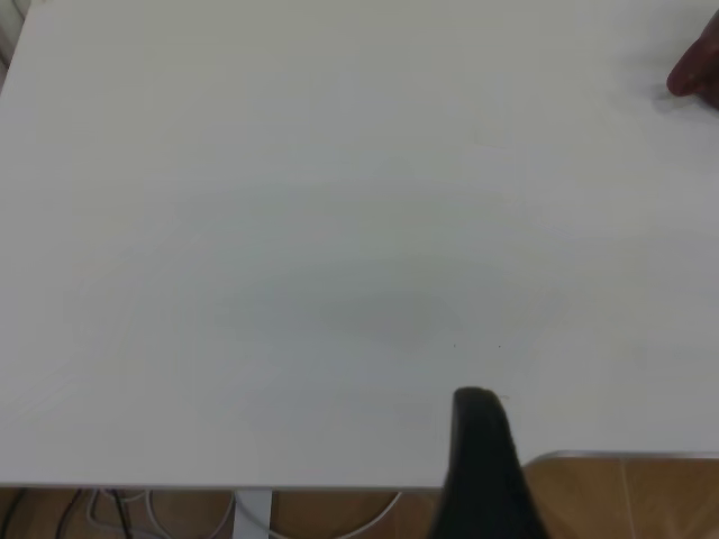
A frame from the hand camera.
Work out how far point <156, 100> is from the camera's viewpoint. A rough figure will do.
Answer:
58 centimetres, roughly.
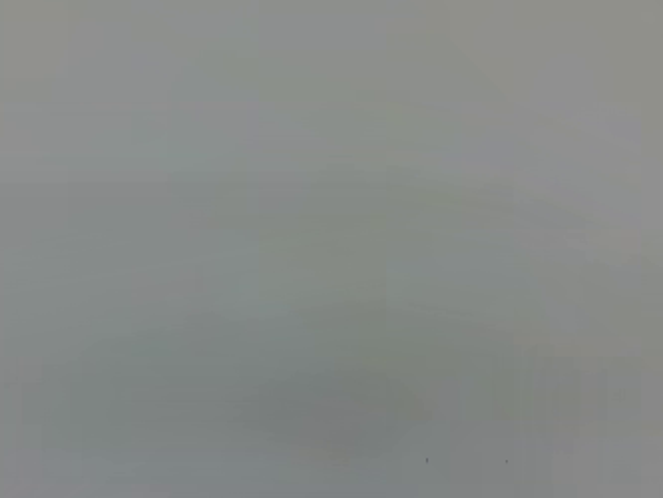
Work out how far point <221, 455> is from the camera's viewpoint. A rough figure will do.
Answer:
48 centimetres, roughly.
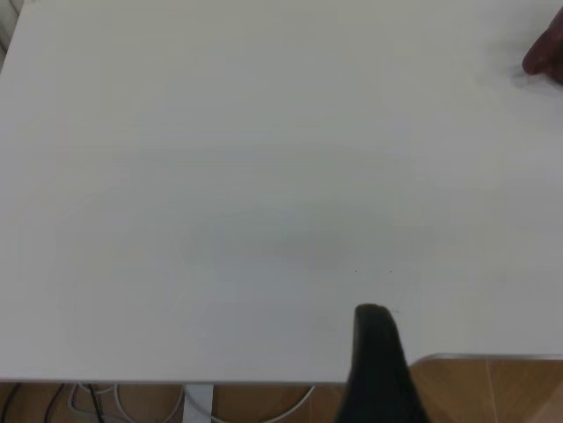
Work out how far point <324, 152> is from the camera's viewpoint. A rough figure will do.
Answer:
54 centimetres, roughly.
